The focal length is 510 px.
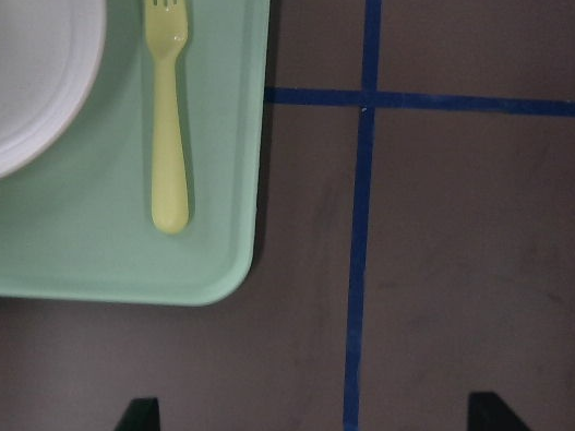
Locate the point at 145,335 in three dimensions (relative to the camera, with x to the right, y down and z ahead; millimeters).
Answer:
(-94, 79, 330)

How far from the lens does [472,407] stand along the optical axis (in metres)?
0.143

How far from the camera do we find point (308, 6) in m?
0.332

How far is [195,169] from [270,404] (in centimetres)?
16.5

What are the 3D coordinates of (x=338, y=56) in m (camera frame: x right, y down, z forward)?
(0.033, -0.104, 0.335)

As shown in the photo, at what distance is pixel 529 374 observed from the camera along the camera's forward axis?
35.7 cm

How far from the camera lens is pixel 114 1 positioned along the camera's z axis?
0.319 metres

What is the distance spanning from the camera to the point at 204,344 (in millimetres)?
334

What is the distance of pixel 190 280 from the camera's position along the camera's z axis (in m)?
0.330

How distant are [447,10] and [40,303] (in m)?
0.329

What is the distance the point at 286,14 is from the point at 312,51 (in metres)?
0.029

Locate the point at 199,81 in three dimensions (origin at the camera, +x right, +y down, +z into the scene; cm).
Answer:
(-5.7, -8.6, 32.5)

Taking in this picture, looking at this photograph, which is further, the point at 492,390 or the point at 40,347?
the point at 492,390

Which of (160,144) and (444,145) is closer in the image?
(160,144)

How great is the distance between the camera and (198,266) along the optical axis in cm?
33.0

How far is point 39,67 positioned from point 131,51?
5.7 cm

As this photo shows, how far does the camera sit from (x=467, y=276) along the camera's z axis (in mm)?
349

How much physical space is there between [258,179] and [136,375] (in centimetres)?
15.3

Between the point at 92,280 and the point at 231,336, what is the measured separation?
0.322ft

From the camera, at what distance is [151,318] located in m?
0.330

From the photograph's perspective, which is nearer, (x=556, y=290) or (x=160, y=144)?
(x=160, y=144)
